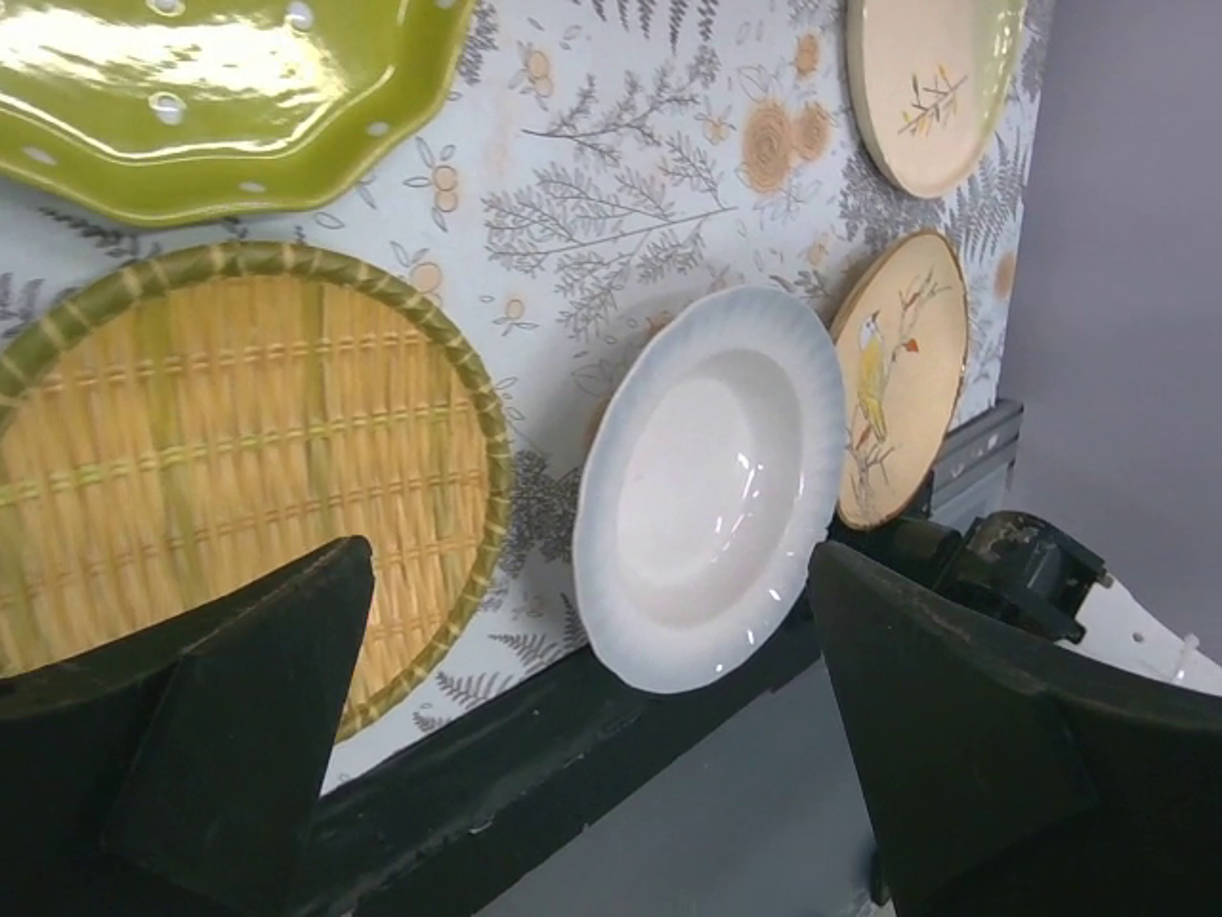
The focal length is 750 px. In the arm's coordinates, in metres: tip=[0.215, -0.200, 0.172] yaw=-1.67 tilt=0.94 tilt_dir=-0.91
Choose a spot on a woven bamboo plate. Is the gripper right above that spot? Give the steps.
Woven bamboo plate: at (226, 409)
Going straight down, the gripper lands at: (289, 429)
Gap right in the picture ~ -0.019 m
Gap up in the picture ~ 0.010 m
Picture right, in the arm's axes = (cos(yaw), sin(yaw)) = (cos(-1.67), sin(-1.67)) = (-0.099, -0.995)
Picture up, in the arm's axes = (-sin(yaw), cos(yaw)) = (0.995, -0.099)
Move = gap right * picture right + gap up * picture up = -0.019 * (-0.099, -0.995) + 0.010 * (0.995, -0.099) = (0.012, 0.018) m
Target = tip + move = (0.215, -0.200) + (0.012, 0.018) = (0.227, -0.182) m
Distance to move = sqrt(0.012**2 + 0.018**2) = 0.022 m
Lined up (within 0.02 m)? 0.022 >= 0.02, so no
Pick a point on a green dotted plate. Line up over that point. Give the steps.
Green dotted plate: at (163, 113)
Going straight down, the gripper lands at: (289, 429)
Gap right in the picture ~ -0.026 m
Gap up in the picture ~ 0.094 m
Picture right, in the arm's axes = (cos(yaw), sin(yaw)) = (cos(-1.67), sin(-1.67)) = (-0.099, -0.995)
Picture up, in the arm's axes = (-sin(yaw), cos(yaw)) = (0.995, -0.099)
Move = gap right * picture right + gap up * picture up = -0.026 * (-0.099, -0.995) + 0.094 * (0.995, -0.099) = (0.096, 0.017) m
Target = tip + move = (0.215, -0.200) + (0.096, 0.017) = (0.311, -0.183) m
Distance to move = sqrt(0.096**2 + 0.017**2) = 0.097 m
Already lined up (within 0.02 m)? 0.097 >= 0.02, so no
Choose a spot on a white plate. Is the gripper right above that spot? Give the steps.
White plate: at (711, 482)
Going straight down, the gripper lands at: (289, 429)
Gap right in the picture ~ 0.225 m
Gap up in the picture ~ -0.066 m
Picture right, in the arm's axes = (cos(yaw), sin(yaw)) = (cos(-1.67), sin(-1.67)) = (-0.099, -0.995)
Picture up, in the arm's axes = (-sin(yaw), cos(yaw)) = (0.995, -0.099)
Move = gap right * picture right + gap up * picture up = 0.225 * (-0.099, -0.995) + (-0.066) * (0.995, -0.099) = (-0.088, -0.217) m
Target = tip + move = (0.215, -0.200) + (-0.088, -0.217) = (0.127, -0.417) m
Distance to move = sqrt((-0.088)**2 + (-0.217)**2) = 0.234 m
Lined up (within 0.02 m)? 0.234 >= 0.02, so no
